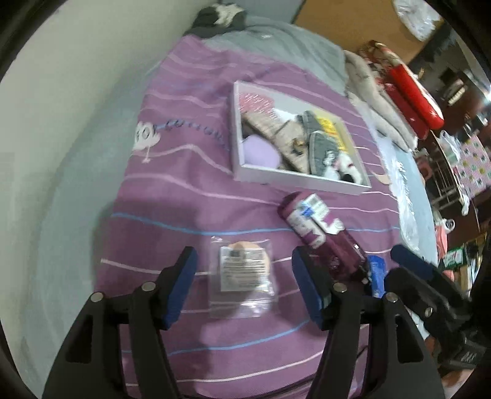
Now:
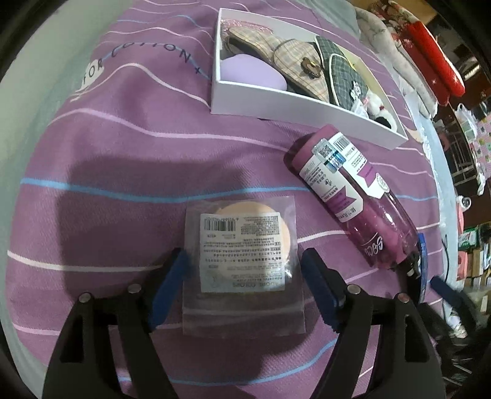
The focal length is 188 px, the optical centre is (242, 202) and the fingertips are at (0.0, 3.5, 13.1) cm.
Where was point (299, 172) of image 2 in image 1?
[286, 219]
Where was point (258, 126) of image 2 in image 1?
[262, 190]
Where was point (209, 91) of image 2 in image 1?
[230, 160]
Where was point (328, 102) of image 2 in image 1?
[307, 173]
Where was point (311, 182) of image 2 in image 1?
[293, 225]
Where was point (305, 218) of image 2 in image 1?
[287, 247]
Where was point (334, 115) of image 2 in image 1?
[310, 181]
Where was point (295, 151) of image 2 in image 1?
[284, 205]
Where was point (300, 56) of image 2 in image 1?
[291, 137]
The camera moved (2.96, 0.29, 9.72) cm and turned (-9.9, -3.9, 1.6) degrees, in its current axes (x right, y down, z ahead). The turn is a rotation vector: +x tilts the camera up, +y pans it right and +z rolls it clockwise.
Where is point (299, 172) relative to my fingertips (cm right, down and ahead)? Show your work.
Same point in image 1: (286, 219)
Lens distortion: too large to triangulate
Estimated depth ≈ 14.9 cm
Right of the camera ≈ 4.7 cm
Down from the camera ≈ -2.4 cm
Offset = (right, down, depth) - fingertips = (4.7, -2.4, 14.9) - (0.0, 3.5, 13.1) = (4.7, -5.9, 1.8) cm
Between the fingers? no
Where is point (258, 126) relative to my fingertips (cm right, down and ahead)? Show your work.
Same point in image 1: (262, 190)
Lens distortion: too large to triangulate
Estimated depth ≈ 15.2 cm
Right of the camera ≈ 1.3 cm
Down from the camera ≈ -6.5 cm
Offset = (right, down, depth) - fingertips = (1.3, -6.5, 15.2) - (0.0, 3.5, 13.1) = (1.3, -10.0, 2.1) cm
Between the fingers? no
